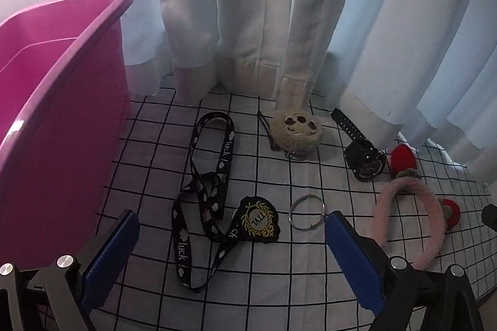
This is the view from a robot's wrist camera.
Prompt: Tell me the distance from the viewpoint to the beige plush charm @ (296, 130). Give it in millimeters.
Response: 314

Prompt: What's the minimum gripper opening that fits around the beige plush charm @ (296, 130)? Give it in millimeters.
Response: 72

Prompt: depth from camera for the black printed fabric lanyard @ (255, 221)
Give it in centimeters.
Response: 26.8

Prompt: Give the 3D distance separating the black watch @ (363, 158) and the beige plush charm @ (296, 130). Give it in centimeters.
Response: 10.4

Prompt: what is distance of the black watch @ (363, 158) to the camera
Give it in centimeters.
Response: 29.6

